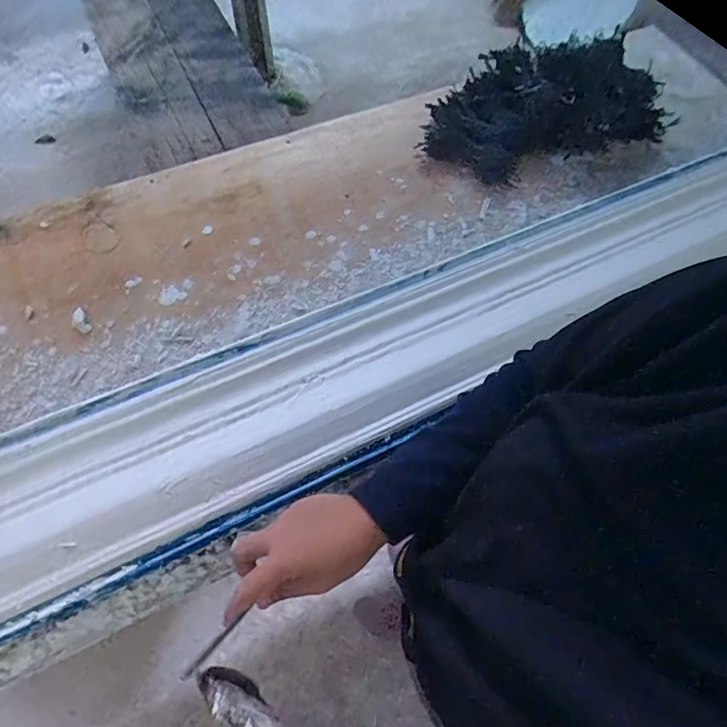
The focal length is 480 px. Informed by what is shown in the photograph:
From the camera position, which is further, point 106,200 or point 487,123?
point 487,123

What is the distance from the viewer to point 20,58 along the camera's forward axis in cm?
207.7

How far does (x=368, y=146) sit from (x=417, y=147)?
0.086 m

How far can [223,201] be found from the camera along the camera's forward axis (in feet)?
2.503

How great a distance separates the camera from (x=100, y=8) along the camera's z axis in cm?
136.9

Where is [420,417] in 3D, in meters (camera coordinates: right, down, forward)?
(0.066, 0.063, 0.553)

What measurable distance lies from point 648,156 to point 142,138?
111.1cm

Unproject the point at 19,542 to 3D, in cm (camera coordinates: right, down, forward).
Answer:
(-33.0, 17.2, 46.1)

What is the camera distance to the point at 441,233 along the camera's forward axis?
2.480 ft

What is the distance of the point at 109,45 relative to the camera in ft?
4.395

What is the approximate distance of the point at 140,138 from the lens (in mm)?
1180

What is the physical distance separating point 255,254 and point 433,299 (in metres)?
0.283

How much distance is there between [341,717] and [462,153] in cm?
125.9

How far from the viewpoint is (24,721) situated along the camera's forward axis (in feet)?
3.496

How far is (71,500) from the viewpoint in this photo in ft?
1.600

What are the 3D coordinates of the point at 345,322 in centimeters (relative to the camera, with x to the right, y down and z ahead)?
(-2.2, -5.1, 59.8)

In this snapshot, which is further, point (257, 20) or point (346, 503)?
point (257, 20)

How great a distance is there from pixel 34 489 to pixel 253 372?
0.249 m

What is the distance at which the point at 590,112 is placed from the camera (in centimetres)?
78.2

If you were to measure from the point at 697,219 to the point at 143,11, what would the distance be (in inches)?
61.88

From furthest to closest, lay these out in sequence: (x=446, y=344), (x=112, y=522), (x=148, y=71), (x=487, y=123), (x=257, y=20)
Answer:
(x=257, y=20), (x=148, y=71), (x=487, y=123), (x=446, y=344), (x=112, y=522)

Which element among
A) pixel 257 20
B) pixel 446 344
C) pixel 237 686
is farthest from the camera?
pixel 257 20

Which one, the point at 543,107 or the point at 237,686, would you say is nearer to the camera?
the point at 237,686
